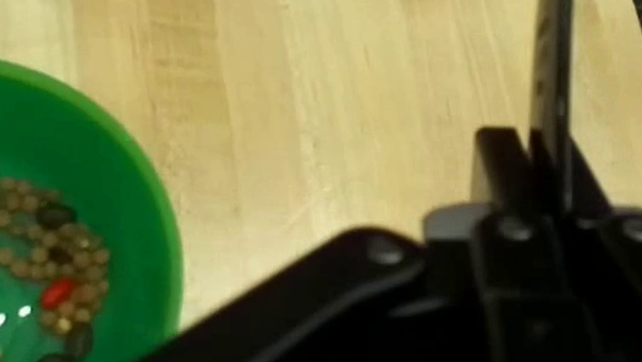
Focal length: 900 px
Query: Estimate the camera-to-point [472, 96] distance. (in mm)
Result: In camera coordinates, point [472, 96] has a depth of 372 millimeters.
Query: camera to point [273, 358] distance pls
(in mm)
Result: From the viewpoint of this photo, point [273, 358] is 100 millimeters away.
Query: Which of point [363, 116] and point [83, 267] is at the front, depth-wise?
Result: From the camera's viewpoint, the closer of point [363, 116] and point [83, 267] is point [83, 267].
